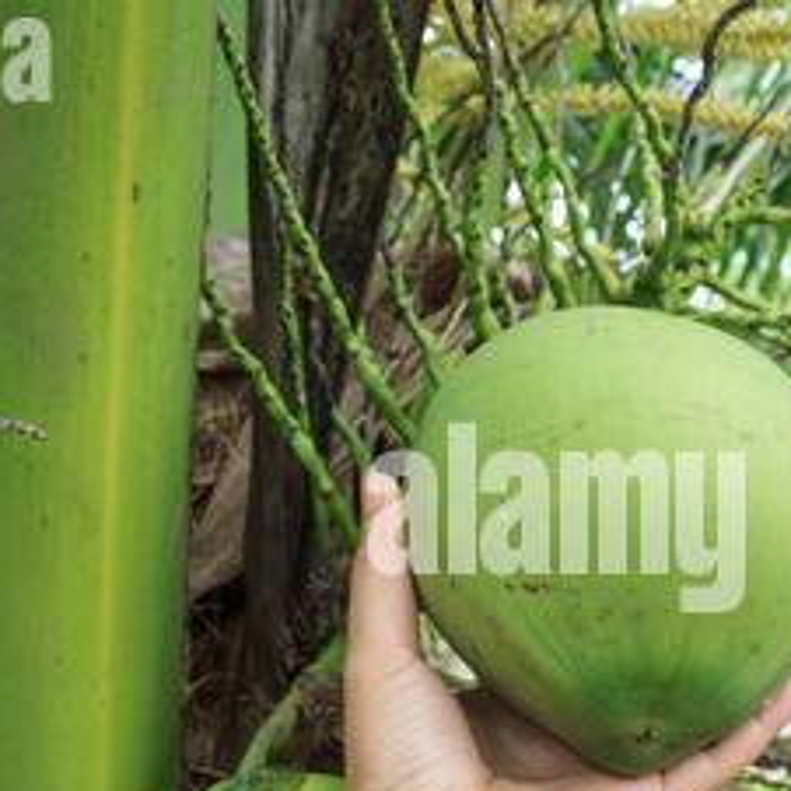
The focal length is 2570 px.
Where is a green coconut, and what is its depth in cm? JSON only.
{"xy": [575, 523], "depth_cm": 86.9}
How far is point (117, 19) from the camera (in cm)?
92.3
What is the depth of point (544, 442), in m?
0.872
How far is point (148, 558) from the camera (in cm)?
96.8
